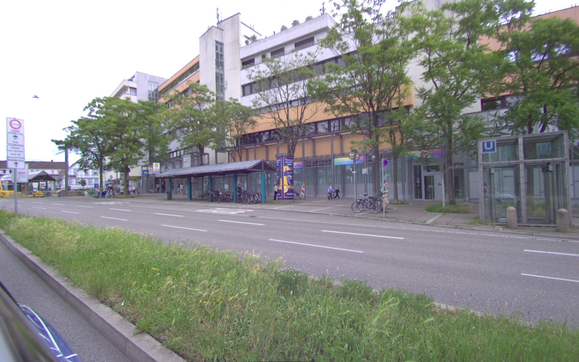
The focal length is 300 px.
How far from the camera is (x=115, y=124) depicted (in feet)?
114

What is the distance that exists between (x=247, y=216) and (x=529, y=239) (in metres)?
13.0

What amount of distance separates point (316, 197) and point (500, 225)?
22.0m

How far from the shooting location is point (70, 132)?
39429 millimetres

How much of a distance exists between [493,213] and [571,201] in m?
2.50

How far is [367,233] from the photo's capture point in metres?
10.8

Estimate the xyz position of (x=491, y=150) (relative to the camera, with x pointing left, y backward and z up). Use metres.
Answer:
(-8.41, -12.23, 1.14)

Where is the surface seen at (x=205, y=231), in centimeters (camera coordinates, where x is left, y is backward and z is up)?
(287, -1088, -182)

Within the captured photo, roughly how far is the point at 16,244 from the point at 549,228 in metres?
16.4

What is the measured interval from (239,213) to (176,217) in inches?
173

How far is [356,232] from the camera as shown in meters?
11.2

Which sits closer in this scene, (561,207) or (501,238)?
(501,238)

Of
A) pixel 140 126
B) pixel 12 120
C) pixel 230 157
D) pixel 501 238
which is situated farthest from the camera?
pixel 230 157

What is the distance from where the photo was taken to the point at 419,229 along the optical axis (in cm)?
1206

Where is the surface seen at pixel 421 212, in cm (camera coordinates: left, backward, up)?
(-802, -1771, -187)

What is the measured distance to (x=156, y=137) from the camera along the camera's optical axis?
3879 cm

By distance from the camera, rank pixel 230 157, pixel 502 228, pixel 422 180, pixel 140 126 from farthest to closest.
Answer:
pixel 230 157, pixel 140 126, pixel 422 180, pixel 502 228

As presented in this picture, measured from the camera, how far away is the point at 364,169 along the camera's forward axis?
27.7 meters

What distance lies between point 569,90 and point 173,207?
85.8 feet

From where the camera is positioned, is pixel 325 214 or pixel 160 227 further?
pixel 325 214

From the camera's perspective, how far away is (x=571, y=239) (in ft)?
31.0

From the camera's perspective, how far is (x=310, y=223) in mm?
14704

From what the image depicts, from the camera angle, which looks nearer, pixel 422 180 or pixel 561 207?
pixel 561 207
